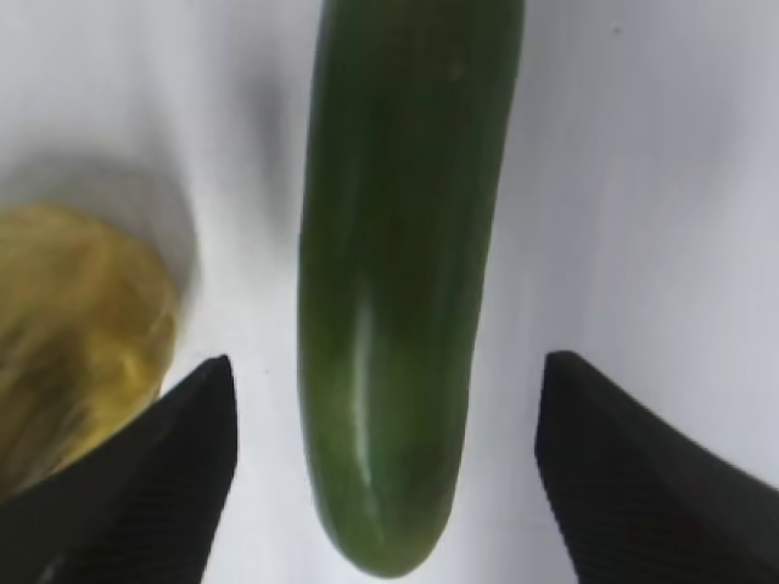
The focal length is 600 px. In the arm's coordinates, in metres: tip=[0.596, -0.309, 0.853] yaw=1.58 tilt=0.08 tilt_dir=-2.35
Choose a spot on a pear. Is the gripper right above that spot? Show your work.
Pear: at (72, 329)
Going straight down, the gripper lands at: (389, 356)
Gap right in the image ≈ -0.065 m
Gap up in the image ≈ 0.012 m
Image right, in the arm's axes = (cos(yaw), sin(yaw)) = (cos(1.58), sin(1.58)) = (-0.009, 1.000)
Image up, in the arm's axes = (-sin(yaw), cos(yaw)) = (-1.000, -0.009)
Move = gap right × image right + gap up × image up = -0.065 × (-0.009, 1.000) + 0.012 × (-1.000, -0.009) = (-0.011, -0.065) m
Goal = tip + move = (0.596, -0.309) + (-0.011, -0.065) = (0.585, -0.374) m
Length of the move = √((-0.011)² + (-0.065)²) = 0.066 m
Lined up (within 0.02 m)? 0.066 ≥ 0.02, so no
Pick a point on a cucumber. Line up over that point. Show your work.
Cucumber: at (391, 304)
Going straight down, the gripper lands at: (389, 356)
Gap right in the image ≈ 0.001 m
Gap up in the image ≈ 0.013 m
Image right, in the arm's axes = (cos(yaw), sin(yaw)) = (cos(1.58), sin(1.58)) = (-0.009, 1.000)
Image up, in the arm's axes = (-sin(yaw), cos(yaw)) = (-1.000, -0.009)
Move = gap right × image right + gap up × image up = 0.001 × (-0.009, 1.000) + 0.013 × (-1.000, -0.009) = (-0.013, 0.001) m
Goal = tip + move = (0.596, -0.309) + (-0.013, 0.001) = (0.583, -0.308) m
Length of the move = √((-0.013)² + 0.001²) = 0.013 m
Lined up to begin with (within 0.02 m)? 0.013 < 0.02, so yes
